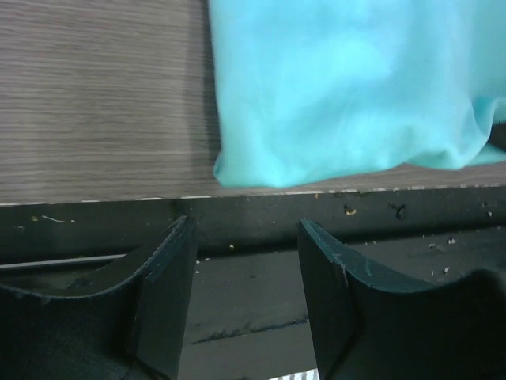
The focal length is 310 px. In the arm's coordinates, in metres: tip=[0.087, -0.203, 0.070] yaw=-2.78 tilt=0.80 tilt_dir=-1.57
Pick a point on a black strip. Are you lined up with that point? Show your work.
Black strip: pixel (253, 210)
Where the gripper would land if it went straight down: (214, 205)
Gap right in the picture ≈ 0.027 m
Gap up in the picture ≈ -0.005 m
Picture right, in the arm's axes = (cos(yaw), sin(yaw)) = (cos(-2.78), sin(-2.78)) = (-0.935, -0.354)
Picture up, in the arm's axes = (-sin(yaw), cos(yaw)) = (0.354, -0.935)
Move = gap right × picture right + gap up × picture up = 0.027 × (-0.935, -0.354) + (-0.005) × (0.354, -0.935) = (-0.027, -0.005) m
Target = tip + move = (0.087, -0.203) + (-0.027, -0.005) = (0.060, -0.208) m
Distance to move = √((-0.027)² + (-0.005)²) = 0.027 m
Lined up (within 0.02 m)? 0.027 ≥ 0.02, so no
